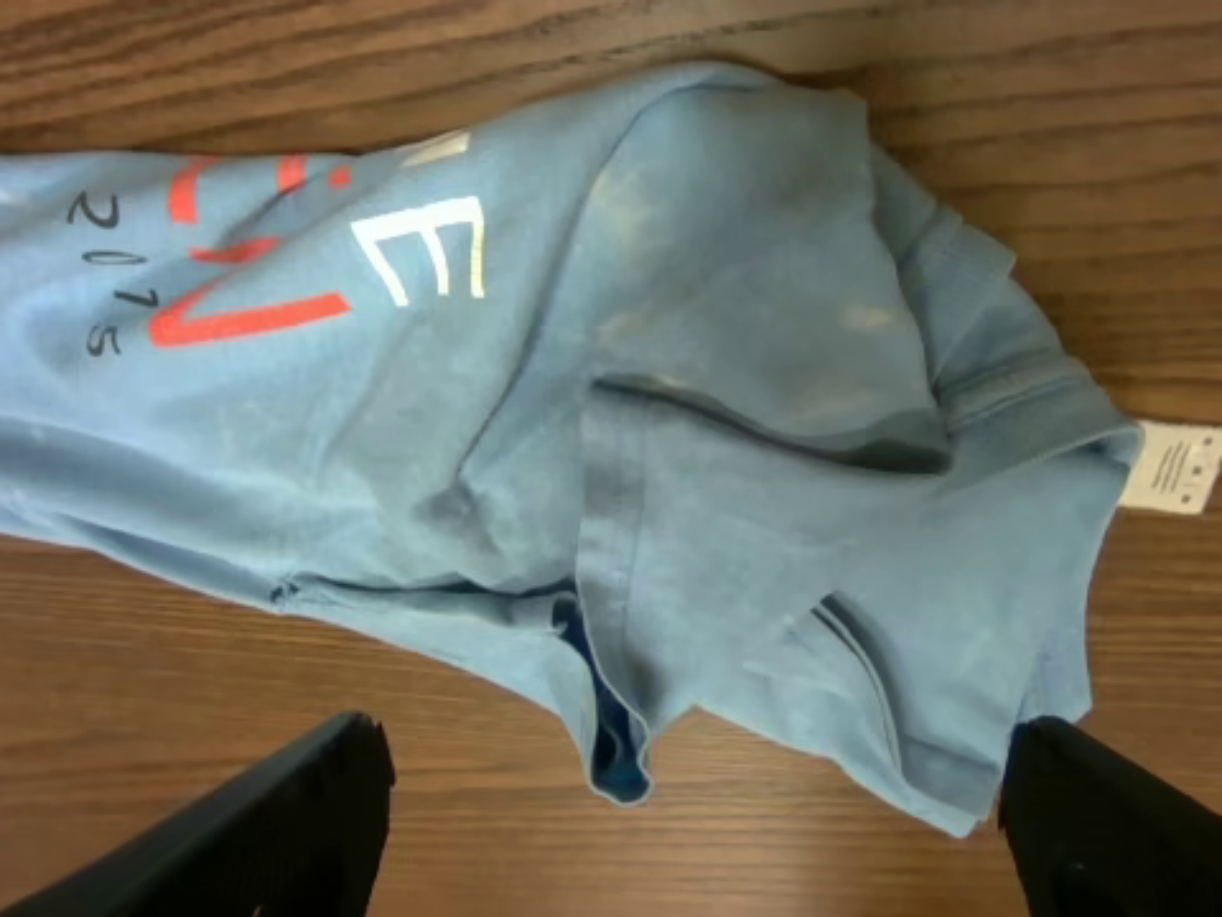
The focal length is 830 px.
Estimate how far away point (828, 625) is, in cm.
22.9
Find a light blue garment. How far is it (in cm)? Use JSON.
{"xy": [568, 393], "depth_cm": 21.1}
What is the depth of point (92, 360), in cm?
23.1
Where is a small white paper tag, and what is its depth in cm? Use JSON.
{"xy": [1179, 459], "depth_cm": 22.0}
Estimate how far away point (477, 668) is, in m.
0.266
